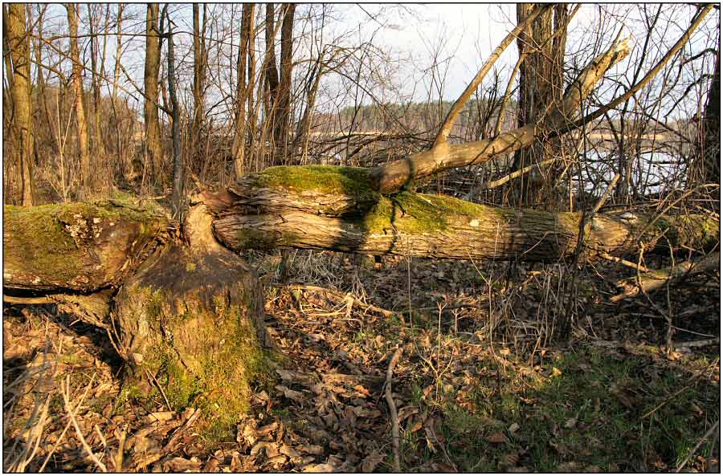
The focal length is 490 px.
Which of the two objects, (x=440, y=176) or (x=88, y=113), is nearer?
(x=440, y=176)

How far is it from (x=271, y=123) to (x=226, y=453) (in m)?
4.64

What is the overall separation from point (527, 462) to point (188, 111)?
610 cm

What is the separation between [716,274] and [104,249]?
5.11m

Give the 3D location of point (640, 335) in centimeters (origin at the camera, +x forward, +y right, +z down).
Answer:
(435, 249, 87)

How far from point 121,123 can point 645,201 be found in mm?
10134

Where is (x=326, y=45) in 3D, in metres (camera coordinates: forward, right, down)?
(6.60, -0.47, -2.61)

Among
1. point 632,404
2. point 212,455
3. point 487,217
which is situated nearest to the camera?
point 212,455

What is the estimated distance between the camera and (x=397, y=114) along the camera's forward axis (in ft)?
24.0

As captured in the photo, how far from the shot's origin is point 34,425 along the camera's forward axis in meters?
2.95

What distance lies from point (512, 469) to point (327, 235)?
6.66 feet

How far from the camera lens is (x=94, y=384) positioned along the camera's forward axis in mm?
3461

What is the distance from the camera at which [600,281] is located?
5281 mm

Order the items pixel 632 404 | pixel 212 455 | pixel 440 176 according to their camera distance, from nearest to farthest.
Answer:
pixel 212 455 → pixel 632 404 → pixel 440 176

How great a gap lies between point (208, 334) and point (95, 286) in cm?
89

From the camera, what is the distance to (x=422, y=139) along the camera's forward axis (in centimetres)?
662

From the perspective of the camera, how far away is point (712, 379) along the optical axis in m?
3.55

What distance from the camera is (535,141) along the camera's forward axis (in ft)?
18.2

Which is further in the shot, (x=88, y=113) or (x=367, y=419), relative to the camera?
(x=88, y=113)

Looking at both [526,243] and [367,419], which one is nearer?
[367,419]

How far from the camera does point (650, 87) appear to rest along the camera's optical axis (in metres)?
4.32

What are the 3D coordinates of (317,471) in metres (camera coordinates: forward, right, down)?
(2.76, -0.25, 1.32)

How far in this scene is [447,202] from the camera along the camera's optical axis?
4.18m
